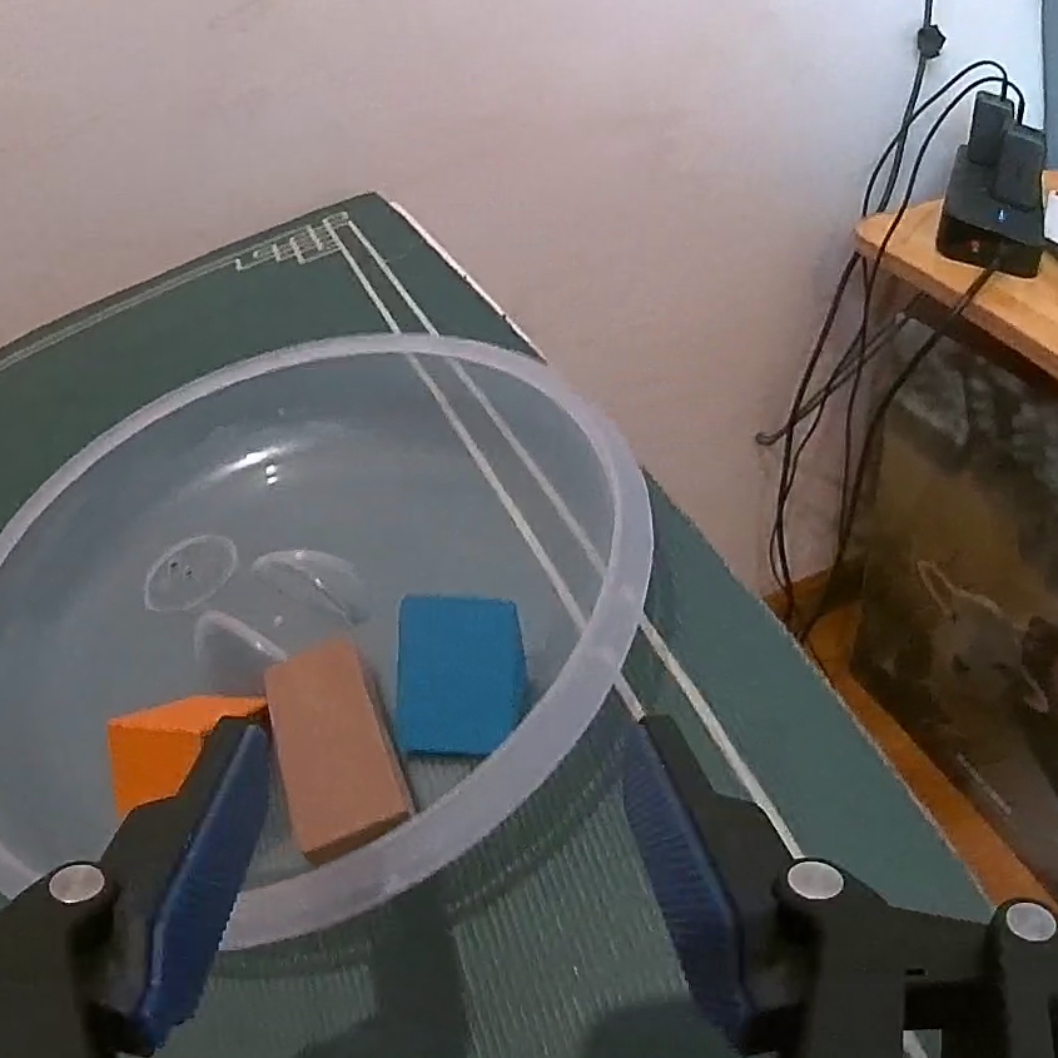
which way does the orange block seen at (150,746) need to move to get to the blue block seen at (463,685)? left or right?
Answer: Right
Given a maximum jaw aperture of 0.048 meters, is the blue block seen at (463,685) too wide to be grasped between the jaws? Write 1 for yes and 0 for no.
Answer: 0
